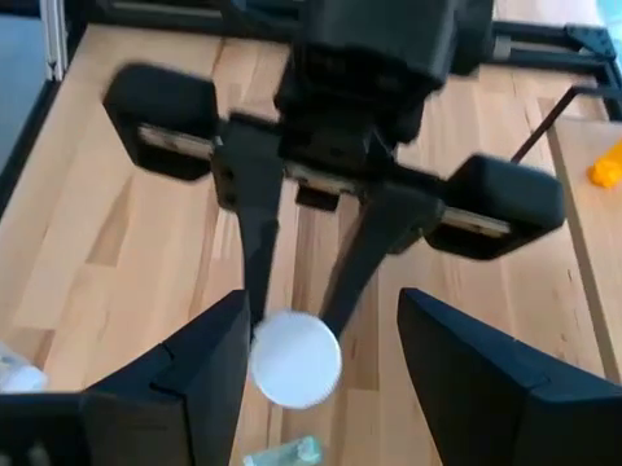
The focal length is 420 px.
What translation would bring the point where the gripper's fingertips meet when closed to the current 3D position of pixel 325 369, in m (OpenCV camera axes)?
(-0.001, 0.022, 0.014)

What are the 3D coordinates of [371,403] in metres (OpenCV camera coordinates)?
(0.054, 0.155, 0.384)

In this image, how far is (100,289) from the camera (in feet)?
1.326

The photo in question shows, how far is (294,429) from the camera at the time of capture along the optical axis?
367 mm

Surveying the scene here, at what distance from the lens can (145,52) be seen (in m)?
0.554

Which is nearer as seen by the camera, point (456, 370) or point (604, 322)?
point (456, 370)

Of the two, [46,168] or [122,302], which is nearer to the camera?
[122,302]

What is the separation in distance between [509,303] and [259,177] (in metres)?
0.369

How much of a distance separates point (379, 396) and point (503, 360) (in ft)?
1.135

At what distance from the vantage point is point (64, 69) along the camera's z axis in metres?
0.523

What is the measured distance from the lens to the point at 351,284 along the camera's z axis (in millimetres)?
167

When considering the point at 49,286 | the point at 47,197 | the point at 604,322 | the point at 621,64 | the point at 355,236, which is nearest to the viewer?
the point at 355,236

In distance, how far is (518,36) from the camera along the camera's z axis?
2.018 ft

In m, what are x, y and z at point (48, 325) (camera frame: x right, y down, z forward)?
(-0.249, 0.088, 0.383)

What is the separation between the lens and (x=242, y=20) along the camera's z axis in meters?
0.568

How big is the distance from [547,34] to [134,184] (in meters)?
0.605

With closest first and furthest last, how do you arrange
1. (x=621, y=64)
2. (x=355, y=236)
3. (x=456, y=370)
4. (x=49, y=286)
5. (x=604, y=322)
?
(x=456, y=370), (x=355, y=236), (x=604, y=322), (x=49, y=286), (x=621, y=64)

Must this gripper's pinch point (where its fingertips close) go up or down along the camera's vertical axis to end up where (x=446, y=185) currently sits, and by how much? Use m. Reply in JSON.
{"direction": "up", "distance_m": 0.039}

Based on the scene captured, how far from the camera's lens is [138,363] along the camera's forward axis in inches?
2.58

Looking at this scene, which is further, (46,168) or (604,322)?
(46,168)

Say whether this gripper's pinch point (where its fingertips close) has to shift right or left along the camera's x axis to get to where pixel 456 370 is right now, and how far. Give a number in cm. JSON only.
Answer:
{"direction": "right", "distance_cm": 2.1}

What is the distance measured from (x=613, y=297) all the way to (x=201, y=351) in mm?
317

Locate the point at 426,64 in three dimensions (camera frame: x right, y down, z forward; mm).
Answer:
(38, -56, 140)

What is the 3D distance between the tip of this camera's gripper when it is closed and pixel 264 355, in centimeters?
2.8

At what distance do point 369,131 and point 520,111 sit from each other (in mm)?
489

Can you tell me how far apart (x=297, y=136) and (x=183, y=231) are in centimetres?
30.4

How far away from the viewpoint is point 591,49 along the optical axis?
0.605 metres
